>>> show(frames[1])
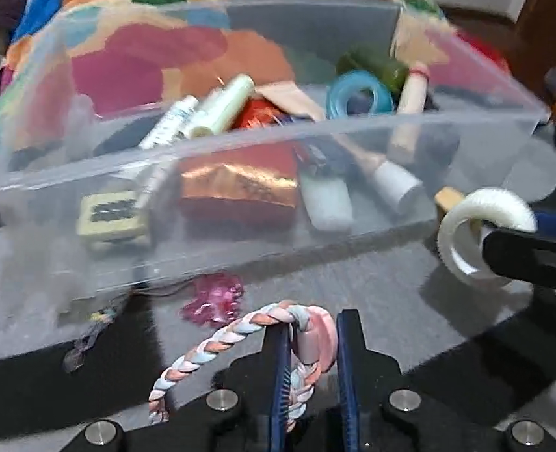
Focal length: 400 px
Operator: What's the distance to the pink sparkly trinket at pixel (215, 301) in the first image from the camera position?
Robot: 6.5 inches
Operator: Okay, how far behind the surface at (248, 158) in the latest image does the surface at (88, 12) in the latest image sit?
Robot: 14.6 inches
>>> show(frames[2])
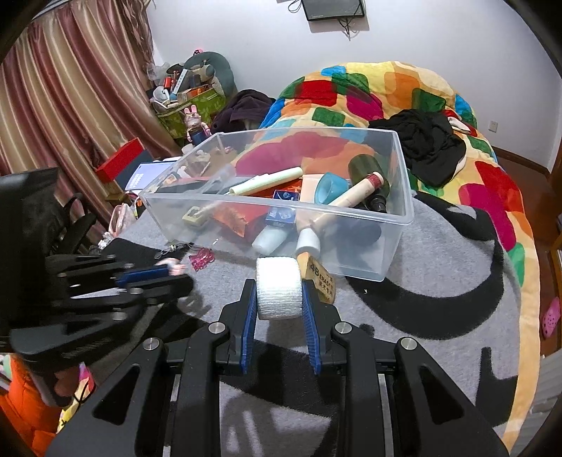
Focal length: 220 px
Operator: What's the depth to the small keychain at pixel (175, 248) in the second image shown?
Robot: 9.4 inches
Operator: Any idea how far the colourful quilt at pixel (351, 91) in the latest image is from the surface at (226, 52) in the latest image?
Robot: 54.9 inches
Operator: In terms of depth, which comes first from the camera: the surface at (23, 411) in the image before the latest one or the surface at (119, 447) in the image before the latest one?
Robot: The surface at (119, 447) in the image before the latest one
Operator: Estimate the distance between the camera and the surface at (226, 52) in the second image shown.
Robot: 51.4 inches
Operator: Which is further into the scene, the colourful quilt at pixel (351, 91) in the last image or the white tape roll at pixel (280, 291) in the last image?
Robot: The colourful quilt
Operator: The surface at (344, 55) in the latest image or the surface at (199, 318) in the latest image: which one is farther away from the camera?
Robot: The surface at (344, 55) in the latest image
